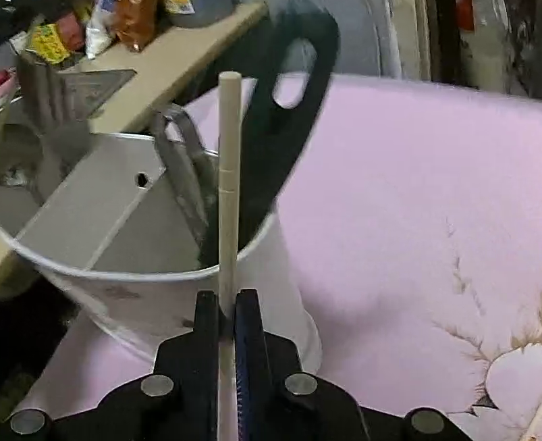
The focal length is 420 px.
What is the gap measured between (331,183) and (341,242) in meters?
0.05

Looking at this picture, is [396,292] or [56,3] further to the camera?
[56,3]

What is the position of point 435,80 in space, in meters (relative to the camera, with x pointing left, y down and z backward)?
(-0.310, -0.252, -0.695)

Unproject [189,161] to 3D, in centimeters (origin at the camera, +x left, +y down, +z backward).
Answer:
(3.4, -2.4, -16.9)

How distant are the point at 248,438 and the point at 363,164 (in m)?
0.27

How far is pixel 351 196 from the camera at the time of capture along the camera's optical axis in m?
0.30

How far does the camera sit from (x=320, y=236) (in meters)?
0.29

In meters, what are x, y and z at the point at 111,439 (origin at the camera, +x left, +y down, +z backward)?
(0.027, 0.039, -0.062)

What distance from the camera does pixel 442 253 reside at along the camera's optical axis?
257 millimetres

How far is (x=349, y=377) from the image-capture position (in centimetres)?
21.9

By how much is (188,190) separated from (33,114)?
0.10 m

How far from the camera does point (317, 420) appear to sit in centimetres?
7.3

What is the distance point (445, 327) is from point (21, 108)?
26.8 cm

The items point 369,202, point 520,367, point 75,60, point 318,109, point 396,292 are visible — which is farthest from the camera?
point 75,60

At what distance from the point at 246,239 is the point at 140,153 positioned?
90 millimetres

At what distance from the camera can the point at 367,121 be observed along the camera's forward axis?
329 millimetres

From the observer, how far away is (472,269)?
0.24m

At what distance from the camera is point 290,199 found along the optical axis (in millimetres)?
309

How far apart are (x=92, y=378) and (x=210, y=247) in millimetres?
165

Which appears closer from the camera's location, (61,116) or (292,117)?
(292,117)

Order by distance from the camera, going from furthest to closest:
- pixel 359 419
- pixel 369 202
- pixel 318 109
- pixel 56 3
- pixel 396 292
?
pixel 56 3 → pixel 369 202 → pixel 396 292 → pixel 318 109 → pixel 359 419

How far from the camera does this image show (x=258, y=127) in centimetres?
11.4

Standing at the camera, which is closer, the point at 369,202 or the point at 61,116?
the point at 61,116
